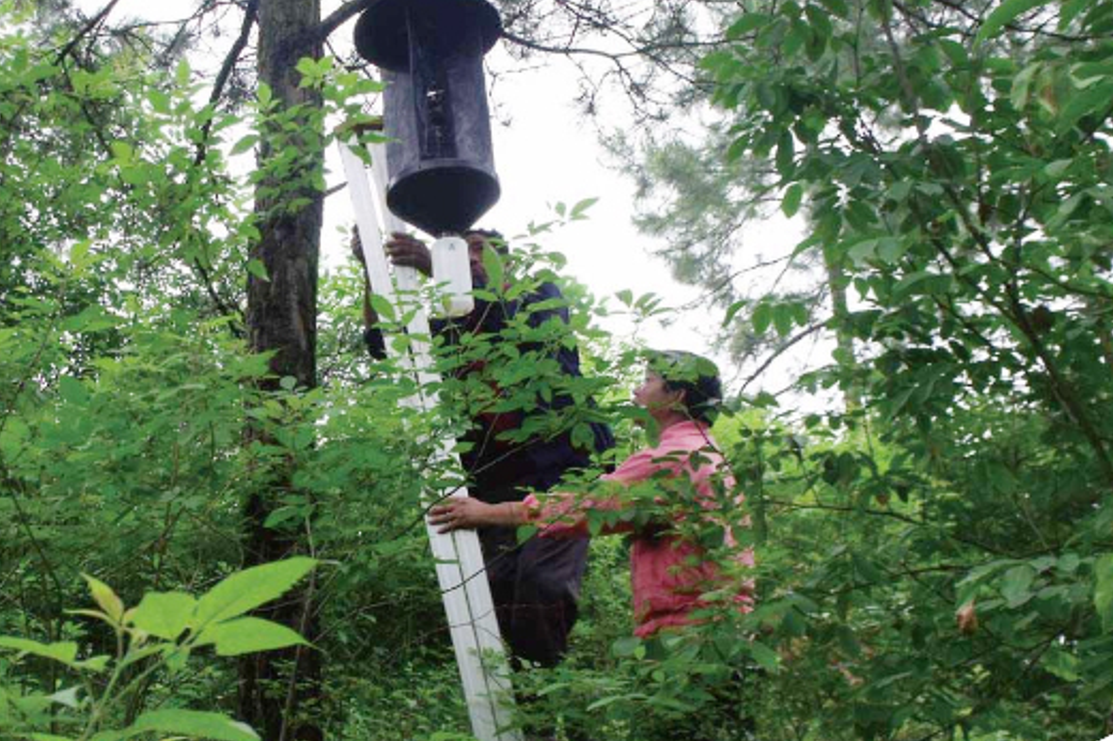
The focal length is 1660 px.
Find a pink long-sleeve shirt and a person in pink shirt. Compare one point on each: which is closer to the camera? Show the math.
Pink long-sleeve shirt: at (656, 554), depth ≈ 474.6 cm
Person in pink shirt: at (648, 502), depth ≈ 425.6 cm
Compare the depths: 425.6 < 474.6
Closer to the camera: person in pink shirt
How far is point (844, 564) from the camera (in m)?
3.944
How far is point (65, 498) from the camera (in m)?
4.257
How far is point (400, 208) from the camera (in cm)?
508.2
